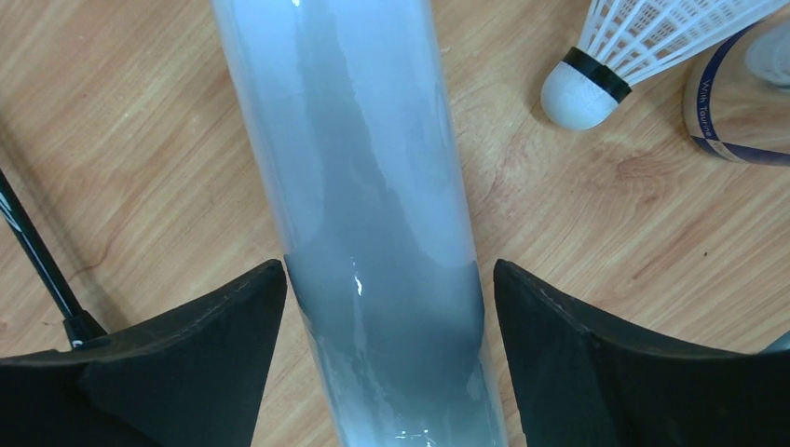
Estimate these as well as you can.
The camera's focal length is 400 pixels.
### With x increasing toward the image's left edge, which of the round cap at (744, 113) or the tube at (354, 167) has the larger x?
1) the round cap 2) the tube
2) the tube

### Would pushing the round cap at (744, 113) to the left, as seen from the camera, move it toward the tube at (354, 167)?
1) no 2) yes
2) yes

